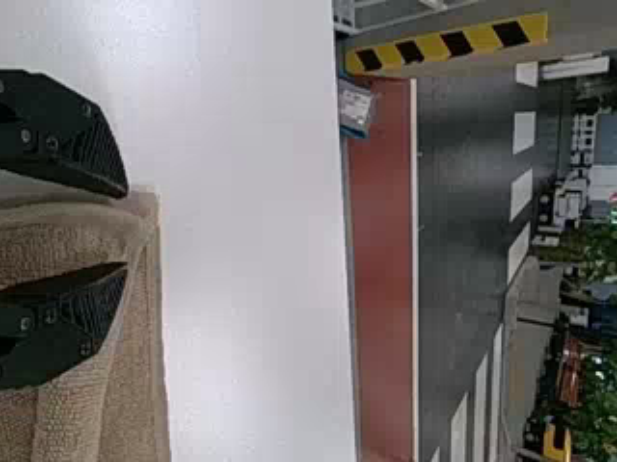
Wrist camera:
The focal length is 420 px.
Input: What's the range from the camera to the surface at (x=614, y=397)? In centimetres, please. Tell me briefly.
Output: Maybe 976.0 centimetres.
Input: Compute the depth of the surface at (x=346, y=337) in camera coordinates. In centimetres, please. Tell me briefly.
Output: Depth: 43.3 centimetres.
Input: I need to know: is the surface at (x=126, y=22) nearer the camera than the surface at (x=203, y=20) is?
Output: Yes.
Input: What is the depth value of the surface at (x=600, y=389)? In centimetres, please. Tell me briefly.
Output: 1044.2 centimetres.
Input: How far away from the viewer does the surface at (x=425, y=135) sit? In centimetres, please. Tell me briefly.
Output: Approximately 304.2 centimetres.
Input: What is the direct line distance between the surface at (x=425, y=135) and the surface at (x=600, y=389)? In centimetres, please. Answer in a sentence.
Output: That's roughly 1051.7 centimetres.
Input: Find the distance between the surface at (x=346, y=337) and the surface at (x=614, y=397). In centimetres, please. Tell me briefly.
Output: Looks like 1198.1 centimetres.
Input: Could you work out the distance between the surface at (x=126, y=22) and the surface at (x=203, y=20)? In centimetres, please. Tell me briefly.
Output: roughly 5.4 centimetres
